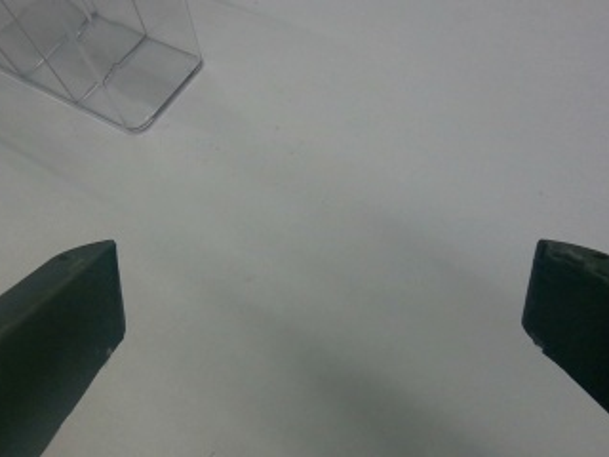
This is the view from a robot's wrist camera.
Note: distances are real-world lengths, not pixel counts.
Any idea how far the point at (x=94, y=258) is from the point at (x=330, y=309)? Close to 104 mm.
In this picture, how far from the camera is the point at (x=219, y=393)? Looks like 151 mm.
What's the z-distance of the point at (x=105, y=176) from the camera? I'd estimate 193 mm.
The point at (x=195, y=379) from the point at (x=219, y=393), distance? Roughly 11 mm in a straight line.
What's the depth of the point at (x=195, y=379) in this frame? It's about 153 mm away.
